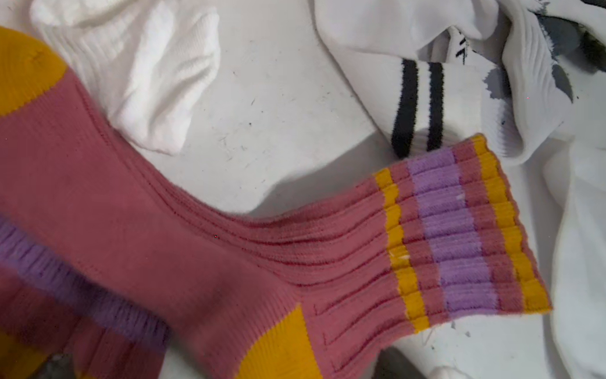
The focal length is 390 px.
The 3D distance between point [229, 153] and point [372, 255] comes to eight centimetres.
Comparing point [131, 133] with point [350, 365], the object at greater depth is point [350, 365].
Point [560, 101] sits thirty centimetres from the camera.
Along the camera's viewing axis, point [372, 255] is nineteen centimetres out.
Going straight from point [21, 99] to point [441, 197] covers eighteen centimetres.
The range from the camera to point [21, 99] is nine centimetres.
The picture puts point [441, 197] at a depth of twenty-one centimetres.
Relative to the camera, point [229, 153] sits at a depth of eighteen centimetres.
